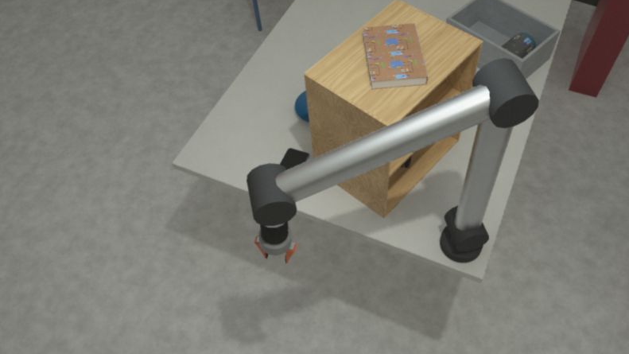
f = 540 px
The book @ 394,56 lies at roughly one hundred twenty-six centimetres from the camera.
The straight-line distance between the book @ 394,56 and the spot at pixel 374,203 is forty-one centimetres.
From the viewpoint of this photo, the spot at pixel 452,219 is one hundred thirty-three centimetres away.
The camera is separated from the spot at pixel 463,18 by one hundred eighty-three centimetres.
Checking the spot at pixel 598,235 against the spot at pixel 382,84, the one with less depth is the spot at pixel 382,84.
The camera sees the spot at pixel 56,254 at a depth of two hundred fifty-eight centimetres.
The depth of the spot at pixel 374,203 is one hundred forty-six centimetres.
From where the picture was taken, the spot at pixel 322,120 is about one hundred thirty-seven centimetres away.
